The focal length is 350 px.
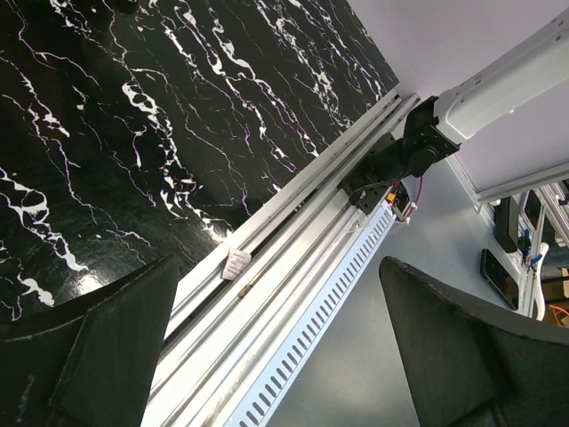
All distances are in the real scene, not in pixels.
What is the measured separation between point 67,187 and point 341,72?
1.667ft

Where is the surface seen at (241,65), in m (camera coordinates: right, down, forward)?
(-0.064, -0.216, 0.492)

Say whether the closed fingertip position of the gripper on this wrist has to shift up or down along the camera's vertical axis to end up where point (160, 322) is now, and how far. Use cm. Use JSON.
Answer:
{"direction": "down", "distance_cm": 1.9}

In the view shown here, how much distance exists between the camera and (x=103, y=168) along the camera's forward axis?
1.109ft

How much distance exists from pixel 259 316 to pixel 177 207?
0.151 metres

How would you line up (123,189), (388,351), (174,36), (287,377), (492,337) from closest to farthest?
(492,337)
(123,189)
(287,377)
(174,36)
(388,351)

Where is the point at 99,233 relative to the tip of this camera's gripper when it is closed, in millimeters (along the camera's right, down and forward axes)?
(-171, -4, 170)

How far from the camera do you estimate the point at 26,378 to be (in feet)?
0.200

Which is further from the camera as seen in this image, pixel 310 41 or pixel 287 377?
pixel 310 41

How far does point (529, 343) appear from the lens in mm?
60

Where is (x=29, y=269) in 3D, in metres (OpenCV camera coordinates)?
(-0.209, 0.043, 0.280)

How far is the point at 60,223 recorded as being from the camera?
30.2 cm

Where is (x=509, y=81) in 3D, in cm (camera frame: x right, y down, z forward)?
(25.6, -15.5, 39.2)

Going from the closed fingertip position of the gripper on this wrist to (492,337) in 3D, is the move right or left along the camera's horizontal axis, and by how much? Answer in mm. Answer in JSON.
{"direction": "right", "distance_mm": 44}

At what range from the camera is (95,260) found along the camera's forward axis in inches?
12.22

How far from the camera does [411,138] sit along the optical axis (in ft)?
1.642

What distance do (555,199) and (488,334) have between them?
137.7cm

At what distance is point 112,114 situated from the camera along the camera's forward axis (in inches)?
14.16

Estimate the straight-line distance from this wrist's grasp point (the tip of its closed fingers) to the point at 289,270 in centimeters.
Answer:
29.2

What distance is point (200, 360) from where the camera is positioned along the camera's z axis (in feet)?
1.113

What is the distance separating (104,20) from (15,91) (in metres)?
0.135

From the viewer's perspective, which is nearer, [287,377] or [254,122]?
[287,377]

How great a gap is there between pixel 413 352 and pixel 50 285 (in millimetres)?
294

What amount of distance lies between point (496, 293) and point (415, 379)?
76.7 cm

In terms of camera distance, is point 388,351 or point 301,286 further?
point 388,351

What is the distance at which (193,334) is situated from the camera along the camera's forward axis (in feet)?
1.126

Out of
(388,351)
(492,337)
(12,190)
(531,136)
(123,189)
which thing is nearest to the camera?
(492,337)
